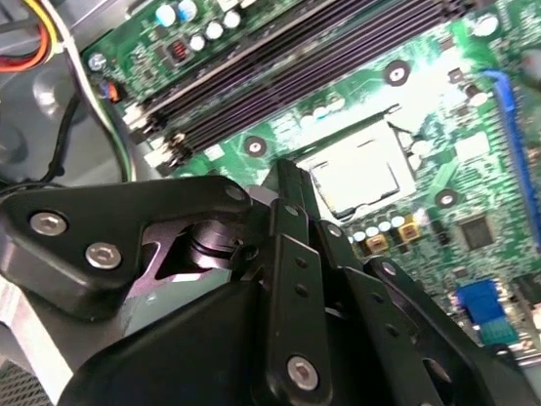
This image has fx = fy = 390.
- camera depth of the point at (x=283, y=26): 0.15 metres.
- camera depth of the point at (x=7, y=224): 0.07 metres.
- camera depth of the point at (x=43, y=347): 0.07 metres.
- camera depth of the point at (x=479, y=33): 0.17 metres.
